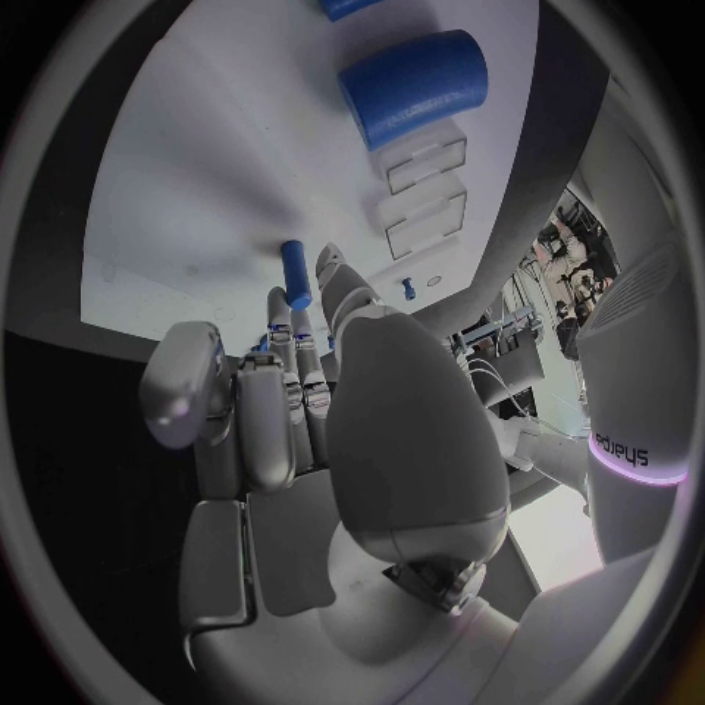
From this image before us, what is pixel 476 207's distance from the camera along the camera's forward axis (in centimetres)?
15.1

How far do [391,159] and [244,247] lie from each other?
11.0 cm

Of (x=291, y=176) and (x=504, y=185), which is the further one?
(x=504, y=185)

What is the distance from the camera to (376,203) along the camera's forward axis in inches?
5.16

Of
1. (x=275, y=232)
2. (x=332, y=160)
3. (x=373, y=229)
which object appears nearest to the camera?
(x=332, y=160)

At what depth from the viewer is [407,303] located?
0.964ft

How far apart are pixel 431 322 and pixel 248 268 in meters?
0.42

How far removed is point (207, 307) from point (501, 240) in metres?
0.38

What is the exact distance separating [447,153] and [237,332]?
0.25 metres

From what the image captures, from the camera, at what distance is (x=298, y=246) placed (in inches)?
5.06

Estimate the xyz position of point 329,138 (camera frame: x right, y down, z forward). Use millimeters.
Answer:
(-10, -92, 83)

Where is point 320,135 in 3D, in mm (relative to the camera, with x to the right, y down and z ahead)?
(-14, -92, 81)

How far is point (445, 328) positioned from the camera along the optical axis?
0.55 m

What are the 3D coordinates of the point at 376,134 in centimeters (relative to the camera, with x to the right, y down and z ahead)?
(1.2, -7.2, 6.2)

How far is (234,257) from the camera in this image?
0.13m

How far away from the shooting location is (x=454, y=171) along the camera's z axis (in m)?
0.10

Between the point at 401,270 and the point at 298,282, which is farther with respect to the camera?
the point at 401,270

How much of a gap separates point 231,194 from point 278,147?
3.5cm

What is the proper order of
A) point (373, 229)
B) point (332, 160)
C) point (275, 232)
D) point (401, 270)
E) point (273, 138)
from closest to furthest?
1. point (273, 138)
2. point (332, 160)
3. point (275, 232)
4. point (373, 229)
5. point (401, 270)

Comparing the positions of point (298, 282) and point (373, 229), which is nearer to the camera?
point (298, 282)

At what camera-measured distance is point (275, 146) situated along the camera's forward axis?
77 mm

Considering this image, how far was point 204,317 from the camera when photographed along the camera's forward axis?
0.571 feet

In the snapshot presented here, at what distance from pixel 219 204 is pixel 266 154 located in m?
0.04
